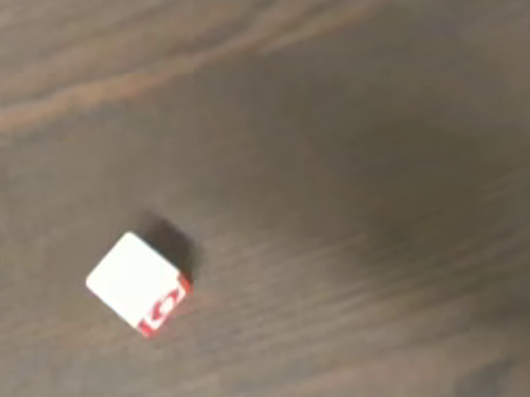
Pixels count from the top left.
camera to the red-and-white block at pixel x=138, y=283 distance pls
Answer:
29.8 cm.
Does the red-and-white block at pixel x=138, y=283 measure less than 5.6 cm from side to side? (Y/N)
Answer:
Y
